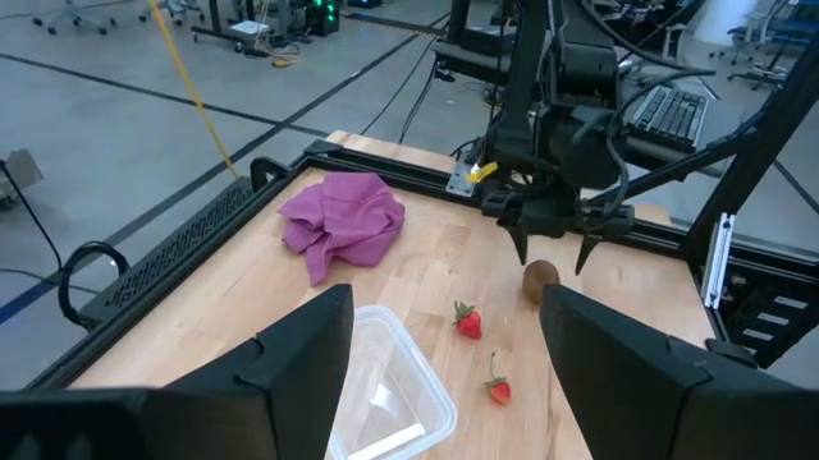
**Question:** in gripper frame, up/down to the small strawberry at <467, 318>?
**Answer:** 22.8 cm down

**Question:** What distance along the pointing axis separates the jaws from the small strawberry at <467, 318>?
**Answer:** About 36.5 cm

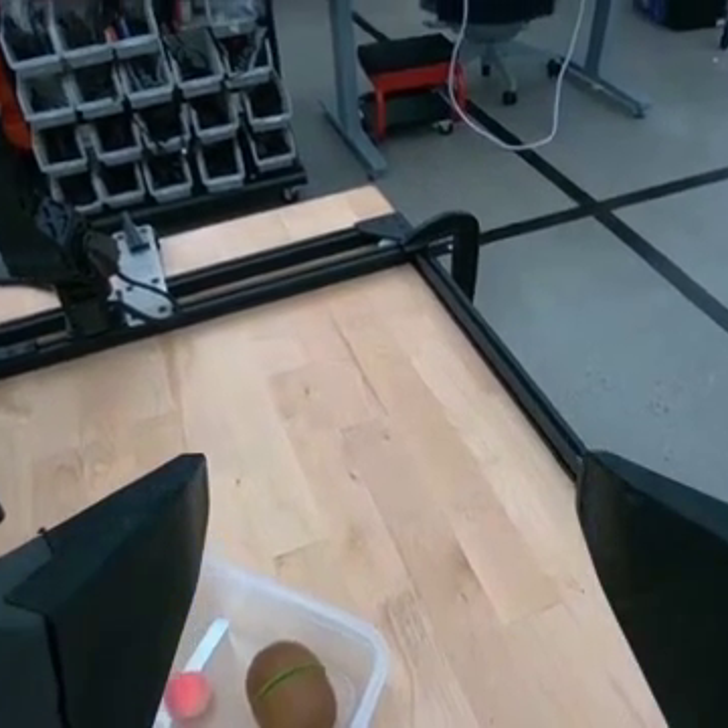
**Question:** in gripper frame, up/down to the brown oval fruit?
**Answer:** 27.1 cm down

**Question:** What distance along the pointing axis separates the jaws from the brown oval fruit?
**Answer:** About 21.5 cm

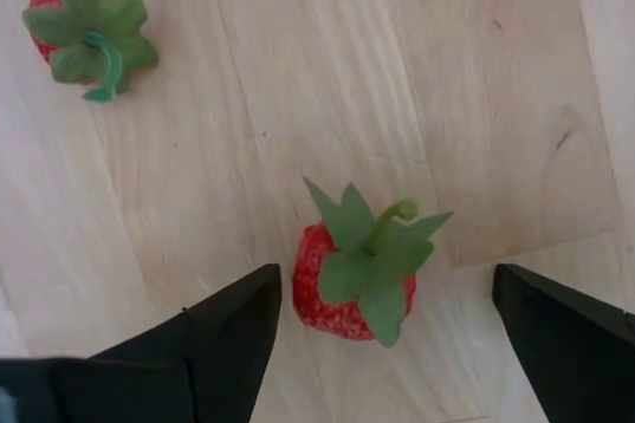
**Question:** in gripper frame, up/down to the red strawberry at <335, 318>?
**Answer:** 0.3 cm down

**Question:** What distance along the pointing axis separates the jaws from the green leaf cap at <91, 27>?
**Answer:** About 1.3 cm

